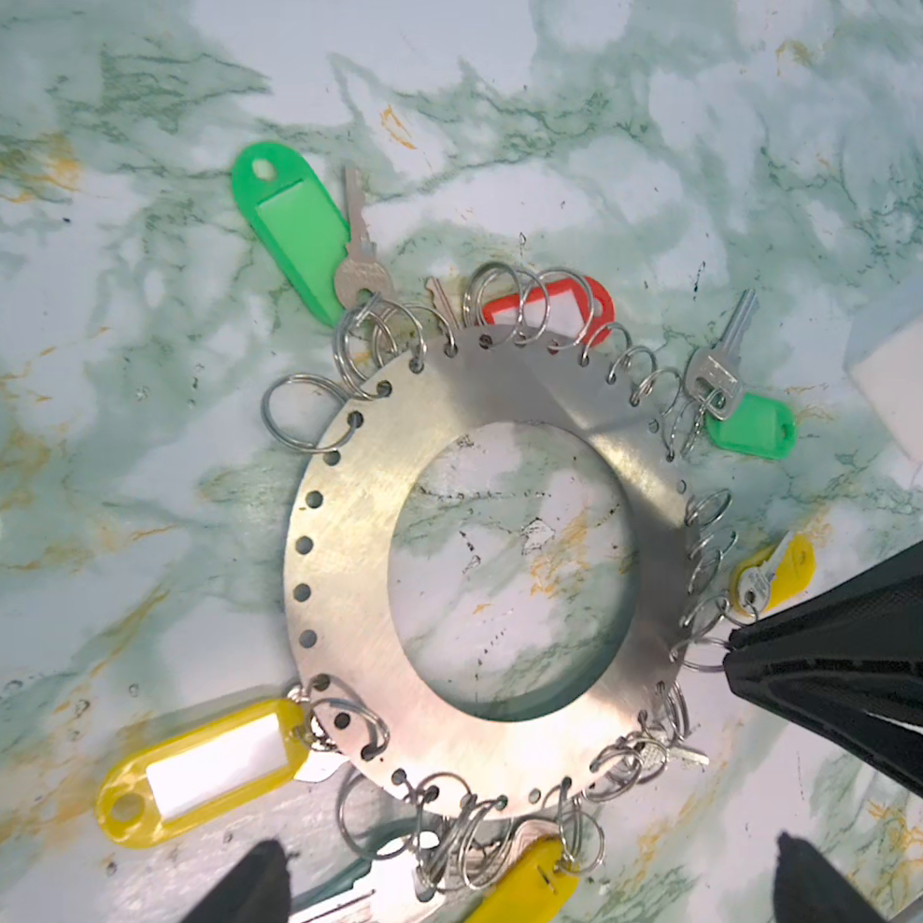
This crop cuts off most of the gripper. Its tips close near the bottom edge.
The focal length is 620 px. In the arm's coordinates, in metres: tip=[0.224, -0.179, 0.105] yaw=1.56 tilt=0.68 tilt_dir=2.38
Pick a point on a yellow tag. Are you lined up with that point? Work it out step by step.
Yellow tag: at (530, 893)
Spot straight below the gripper: (363, 716)
Gap right in the image ≈ 0.053 m
Gap up in the image ≈ -0.059 m
Image right, in the arm's axes = (cos(yaw), sin(yaw)) = (cos(1.56), sin(1.56)) = (0.011, 1.000)
Image up, in the arm's axes = (-sin(yaw), cos(yaw)) = (-1.000, 0.011)
Move = gap right × image right + gap up × image up = 0.053 × (0.011, 1.000) + (-0.059) × (-1.000, 0.011) = (0.060, 0.052) m
Target = tip + move = (0.224, -0.179) + (0.060, 0.052) = (0.284, -0.127) m
Distance to move = √(0.060² + 0.052²) = 0.079 m
Lined up (within 0.02 m)? 0.079 ≥ 0.02, so no
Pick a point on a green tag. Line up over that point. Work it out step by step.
Green tag: at (293, 216)
Spot straight below the gripper: (363, 716)
Gap right in the image ≈ -0.018 m
Gap up in the image ≈ 0.125 m
Image right, in the arm's axes = (cos(yaw), sin(yaw)) = (cos(1.56), sin(1.56)) = (0.011, 1.000)
Image up, in the arm's axes = (-sin(yaw), cos(yaw)) = (-1.000, 0.011)
Move = gap right × image right + gap up × image up = -0.018 × (0.011, 1.000) + 0.125 × (-1.000, 0.011) = (-0.125, -0.017) m
Target = tip + move = (0.224, -0.179) + (-0.125, -0.017) = (0.099, -0.196) m
Distance to move = √((-0.125)² + (-0.017)²) = 0.126 m
Lined up already (within 0.02 m)? 0.126 ≥ 0.02, so no
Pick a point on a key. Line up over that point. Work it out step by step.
Key: at (362, 278)
Spot straight below the gripper: (363, 716)
Gap right in the image ≈ 0.000 m
Gap up in the image ≈ 0.113 m
Image right, in the arm's axes = (cos(yaw), sin(yaw)) = (cos(1.56), sin(1.56)) = (0.011, 1.000)
Image up, in the arm's axes = (-sin(yaw), cos(yaw)) = (-1.000, 0.011)
Move = gap right × image right + gap up × image up = 0.000 × (0.011, 1.000) + 0.113 × (-1.000, 0.011) = (-0.113, 0.001) m
Target = tip + move = (0.224, -0.179) + (-0.113, 0.001) = (0.111, -0.178) m
Distance to move = √((-0.113)² + 0.001²) = 0.113 m
Lined up already (within 0.02 m)? 0.113 ≥ 0.02, so no
